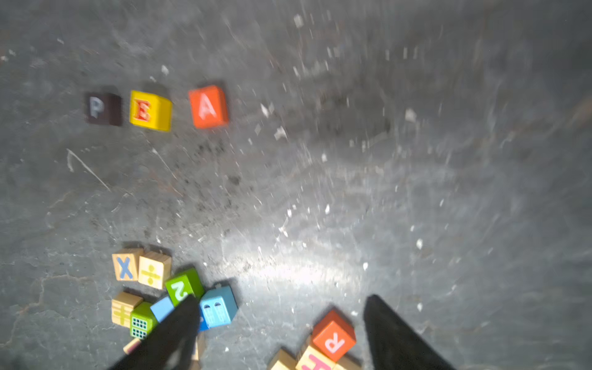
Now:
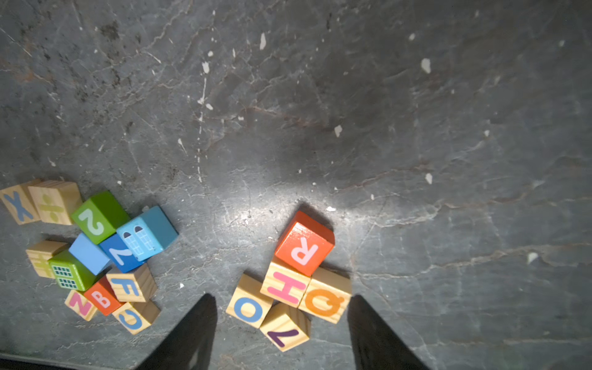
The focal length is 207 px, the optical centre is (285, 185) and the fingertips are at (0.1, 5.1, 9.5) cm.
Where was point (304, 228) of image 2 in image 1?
[337, 326]
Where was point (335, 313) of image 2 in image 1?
out of view
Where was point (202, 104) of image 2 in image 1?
[281, 231]
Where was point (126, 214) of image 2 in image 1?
[202, 286]
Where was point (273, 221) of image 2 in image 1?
[312, 314]
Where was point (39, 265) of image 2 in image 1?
[117, 314]
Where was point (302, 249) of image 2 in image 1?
[333, 341]
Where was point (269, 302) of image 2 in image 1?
out of view
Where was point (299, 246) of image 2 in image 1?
[331, 338]
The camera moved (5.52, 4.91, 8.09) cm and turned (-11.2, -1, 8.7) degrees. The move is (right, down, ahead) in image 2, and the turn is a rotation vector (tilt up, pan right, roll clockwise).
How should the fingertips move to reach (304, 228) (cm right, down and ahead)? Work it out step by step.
In image 1: (337, 326)
Lens distortion: small
Corrected for the turn = (337, 326) rotated by (11.2, 1, -8.7) degrees = (351, 265)
Parallax in x = 351 - 304 = 47 px
Pixels from centre = 351 - 285 = 66 px
Depth = (focal length · move right - pixels from centre · move ahead) / parallax = (207 · 5.52 - 66 · 8.09) / 47 = (1142.64 - 533.94) / 47 = 608.7 / 47 = 13.0 cm
Right of the camera ≈ 1.2 cm
Down from the camera ≈ 2.5 cm
From the fingertips = (right, down, depth) - fingertips = (1.2, 2.5, 13.0) - (0.1, 5.1, 9.5) = (1.1, -2.6, 3.5) cm
Would closing now pinch that exact spot? no
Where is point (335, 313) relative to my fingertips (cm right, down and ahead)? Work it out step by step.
In image 1: out of view, so can't triangulate
Depth by eye ≈ 15.1 cm
Right of the camera ≈ 3.6 cm
Down from the camera ≈ 8.8 cm
From the fingertips = (right, down, depth) - fingertips = (3.6, 8.8, 15.1) - (0.1, 5.1, 9.5) = (3.5, 3.7, 5.6) cm
Would closing now pinch that exact spot? no
